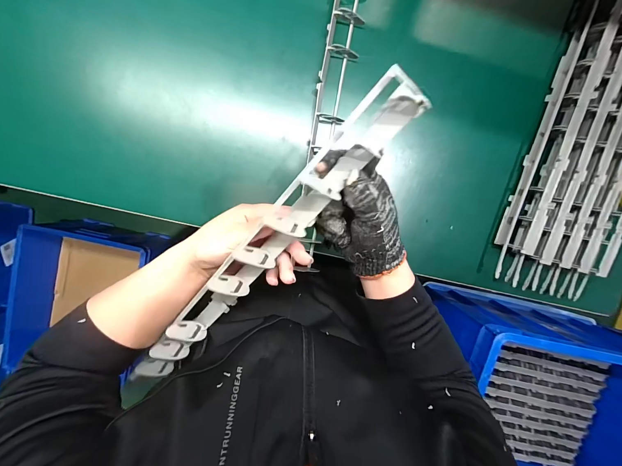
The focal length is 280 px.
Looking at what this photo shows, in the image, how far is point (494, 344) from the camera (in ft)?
1.584

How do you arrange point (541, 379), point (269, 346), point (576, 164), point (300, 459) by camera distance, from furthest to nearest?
1. point (541, 379)
2. point (576, 164)
3. point (269, 346)
4. point (300, 459)

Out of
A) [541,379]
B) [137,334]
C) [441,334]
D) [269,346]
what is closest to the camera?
[269,346]

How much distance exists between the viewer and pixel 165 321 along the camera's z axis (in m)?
0.315

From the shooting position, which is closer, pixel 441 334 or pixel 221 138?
pixel 441 334

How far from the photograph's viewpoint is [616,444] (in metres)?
0.687

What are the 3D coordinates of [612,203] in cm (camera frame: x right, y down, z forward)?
(45.4, -4.4, 42.8)

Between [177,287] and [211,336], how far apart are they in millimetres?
81

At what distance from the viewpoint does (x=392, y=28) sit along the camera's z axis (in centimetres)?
43.3

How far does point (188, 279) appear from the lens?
11.66 inches

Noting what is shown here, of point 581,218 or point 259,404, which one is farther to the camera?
point 581,218

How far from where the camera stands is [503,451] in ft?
0.856

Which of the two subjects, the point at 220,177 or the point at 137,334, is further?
the point at 220,177

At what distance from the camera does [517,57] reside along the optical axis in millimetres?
477

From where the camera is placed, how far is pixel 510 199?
0.463 metres

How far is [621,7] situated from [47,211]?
177.6 cm

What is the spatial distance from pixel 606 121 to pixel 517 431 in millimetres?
744

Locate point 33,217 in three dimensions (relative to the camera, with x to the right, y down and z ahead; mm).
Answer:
(-1164, -66, 1192)

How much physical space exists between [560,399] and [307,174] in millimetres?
941

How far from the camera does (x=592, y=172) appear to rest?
42.0 cm

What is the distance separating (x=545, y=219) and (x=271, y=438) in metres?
0.467

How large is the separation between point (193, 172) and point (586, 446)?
1.126 metres

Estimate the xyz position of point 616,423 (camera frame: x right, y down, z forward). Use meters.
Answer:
(0.739, 0.461, 0.689)
